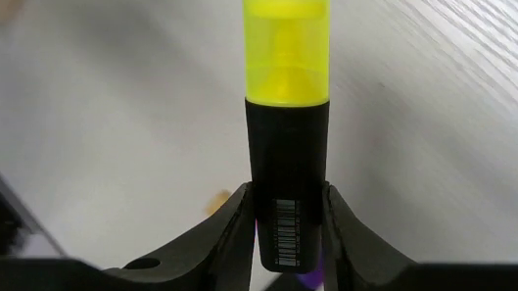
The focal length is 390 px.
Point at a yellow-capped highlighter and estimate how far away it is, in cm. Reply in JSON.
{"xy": [285, 26], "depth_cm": 10.3}
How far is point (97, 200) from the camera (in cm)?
36.2
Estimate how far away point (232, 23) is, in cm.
27.5
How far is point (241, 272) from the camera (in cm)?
11.0
